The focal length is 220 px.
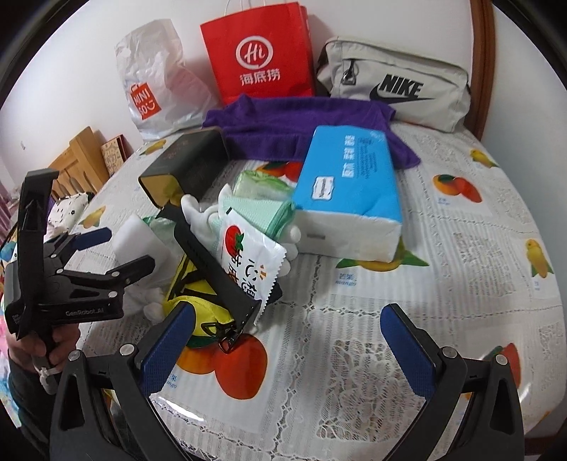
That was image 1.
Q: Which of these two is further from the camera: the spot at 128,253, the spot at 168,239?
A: the spot at 168,239
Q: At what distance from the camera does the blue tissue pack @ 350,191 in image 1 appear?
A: roughly 159 mm
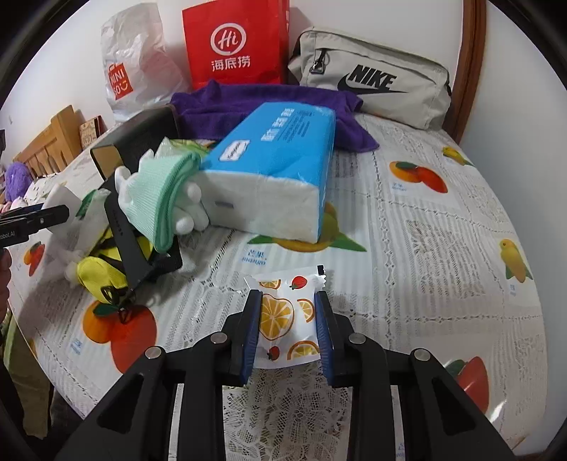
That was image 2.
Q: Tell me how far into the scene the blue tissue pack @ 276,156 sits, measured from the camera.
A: roughly 135 mm
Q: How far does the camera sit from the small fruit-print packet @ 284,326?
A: roughly 113 mm
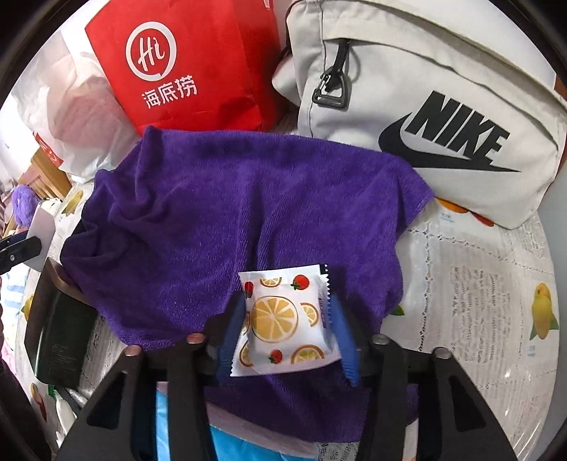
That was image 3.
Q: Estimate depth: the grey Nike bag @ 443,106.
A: roughly 109 mm
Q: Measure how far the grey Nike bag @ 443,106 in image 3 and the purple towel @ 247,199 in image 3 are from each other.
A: roughly 183 mm
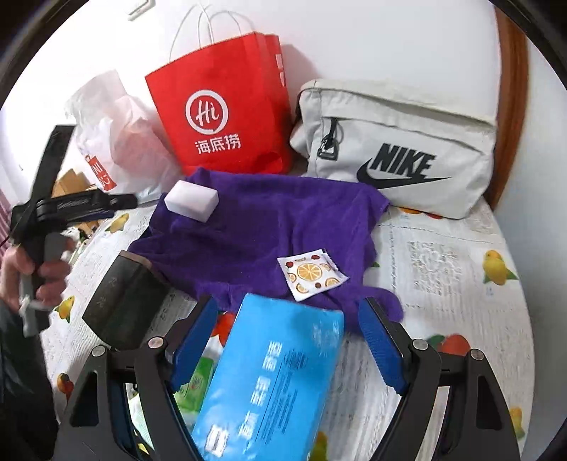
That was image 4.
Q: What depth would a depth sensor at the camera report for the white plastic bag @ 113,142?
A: roughly 287 mm
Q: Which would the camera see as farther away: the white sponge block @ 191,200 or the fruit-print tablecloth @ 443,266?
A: the white sponge block
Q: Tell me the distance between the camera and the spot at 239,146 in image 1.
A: roughly 304 mm
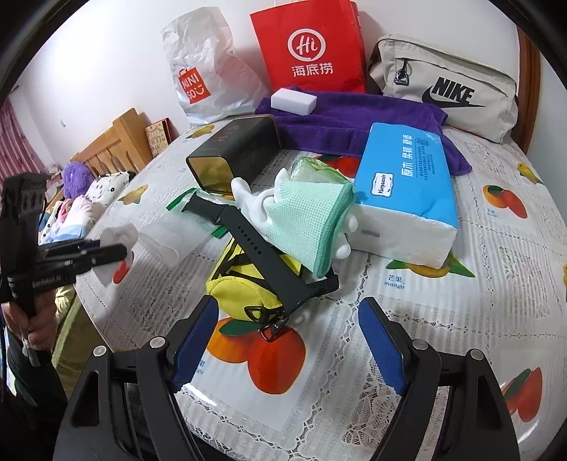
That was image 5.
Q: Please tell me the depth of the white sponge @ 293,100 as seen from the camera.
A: roughly 359 mm
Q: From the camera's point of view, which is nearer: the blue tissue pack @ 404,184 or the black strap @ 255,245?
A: the blue tissue pack
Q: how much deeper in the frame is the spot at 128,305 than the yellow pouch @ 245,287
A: roughly 46 mm
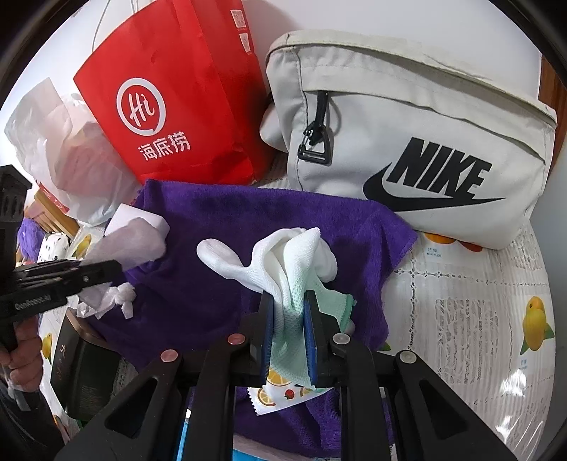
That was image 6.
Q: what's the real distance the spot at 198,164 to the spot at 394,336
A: roughly 283 mm
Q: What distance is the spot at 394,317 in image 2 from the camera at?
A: roughly 125 mm
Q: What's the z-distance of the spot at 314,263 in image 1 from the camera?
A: roughly 192 mm
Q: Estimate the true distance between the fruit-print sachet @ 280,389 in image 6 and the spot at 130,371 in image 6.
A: roughly 177 mm
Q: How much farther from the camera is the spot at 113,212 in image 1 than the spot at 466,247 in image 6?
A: 124 mm
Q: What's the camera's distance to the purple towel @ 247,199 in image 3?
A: roughly 189 mm
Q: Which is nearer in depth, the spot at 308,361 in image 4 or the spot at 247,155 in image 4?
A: the spot at 308,361 in image 4
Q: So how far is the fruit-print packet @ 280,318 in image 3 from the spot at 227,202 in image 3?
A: roughly 121 mm
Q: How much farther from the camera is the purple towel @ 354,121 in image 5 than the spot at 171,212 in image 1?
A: 105 mm
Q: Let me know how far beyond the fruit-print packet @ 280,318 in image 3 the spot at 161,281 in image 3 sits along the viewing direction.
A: roughly 34 mm
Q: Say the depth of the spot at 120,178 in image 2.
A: roughly 159 mm
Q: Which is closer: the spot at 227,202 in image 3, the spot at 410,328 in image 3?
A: the spot at 410,328 in image 3
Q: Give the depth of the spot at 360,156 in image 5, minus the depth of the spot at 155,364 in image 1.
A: 208 mm
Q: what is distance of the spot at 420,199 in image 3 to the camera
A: roughly 141 mm
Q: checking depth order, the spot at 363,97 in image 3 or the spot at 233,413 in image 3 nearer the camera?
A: the spot at 233,413 in image 3
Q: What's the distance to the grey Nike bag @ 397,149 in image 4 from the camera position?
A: roughly 253 mm
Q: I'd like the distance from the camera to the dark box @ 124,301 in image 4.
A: roughly 193 mm
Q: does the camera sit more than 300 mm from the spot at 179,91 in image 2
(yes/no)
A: yes
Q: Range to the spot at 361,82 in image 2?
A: roughly 324 mm
